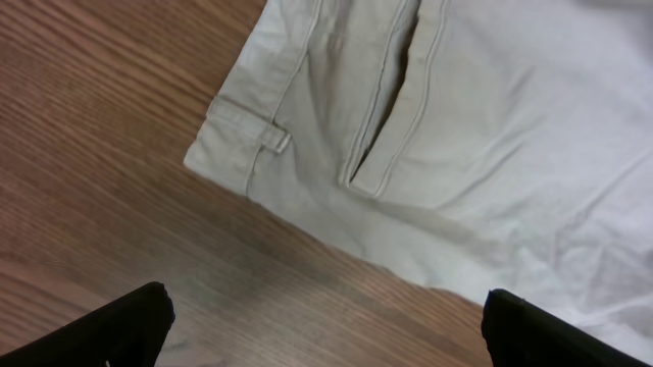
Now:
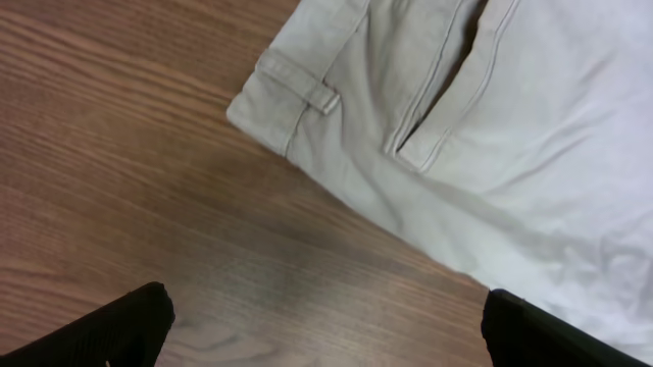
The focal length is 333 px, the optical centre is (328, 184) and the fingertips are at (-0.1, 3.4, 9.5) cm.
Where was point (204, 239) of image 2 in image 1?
[172, 238]
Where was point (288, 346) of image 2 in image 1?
[237, 359]
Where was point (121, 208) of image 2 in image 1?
[91, 192]
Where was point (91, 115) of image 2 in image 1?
[78, 92]
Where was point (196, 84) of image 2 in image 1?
[196, 84]
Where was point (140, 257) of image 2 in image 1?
[102, 247]
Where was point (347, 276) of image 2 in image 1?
[308, 298]
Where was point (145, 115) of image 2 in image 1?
[136, 103]
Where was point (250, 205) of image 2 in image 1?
[227, 212]
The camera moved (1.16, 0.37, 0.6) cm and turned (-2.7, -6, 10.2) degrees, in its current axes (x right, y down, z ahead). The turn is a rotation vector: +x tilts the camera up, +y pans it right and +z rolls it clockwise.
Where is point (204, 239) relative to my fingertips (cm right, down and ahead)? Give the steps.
Same point in image 1: (172, 238)
Lens distortion: small
Corrected for the turn = (172, 238) rotated by (2.7, 6, -10.2) degrees = (223, 243)
Parallax in x = 223 − 204 = 19 px
Pixels from centre = 223 − 328 = -105 px
Depth = (focal length × move right − pixels from centre × move ahead) / parallax = (333 × 1.16 − (-105) × 0.6) / 19 = (386.28 − (-63)) / 19 = 449.28 / 19 = 23.6 cm
Right of the camera = (x − centre x) × depth / focal length = (204 − 328) × 23.6 / 333 = -8.8 cm
Down from the camera = (y − centre y) × depth / focal length = (239 − 184) × 23.6 / 333 = 3.9 cm
Offset = (right, down, depth) − fingertips = (-8.8, 3.9, 23.6) − (-0.1, 3.4, 9.5) = (-8.7, 0.5, 14.1) cm
Between the fingers? no
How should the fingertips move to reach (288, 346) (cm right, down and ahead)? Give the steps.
Same point in image 1: (237, 359)
Lens distortion: small
Corrected for the turn = (237, 359) rotated by (2.7, 6, -10.2) degrees = (305, 346)
Parallax in x = 305 − 288 = 17 px
Pixels from centre = 305 − 328 = -23 px
Depth = (focal length × move right − pixels from centre × move ahead) / parallax = (333 × 1.16 − (-23) × 0.6) / 17 = (386.28 − (-13.8)) / 17 = 400.08 / 17 = 23.5 cm
Right of the camera = (x − centre x) × depth / focal length = (288 − 328) × 23.5 / 333 = -2.8 cm
Down from the camera = (y − centre y) × depth / focal length = (346 − 184) × 23.5 / 333 = 11.4 cm
Offset = (right, down, depth) − fingertips = (-2.8, 11.4, 23.5) − (-0.1, 3.4, 9.5) = (-2.7, 8.0, 14.0) cm
Between the fingers? no
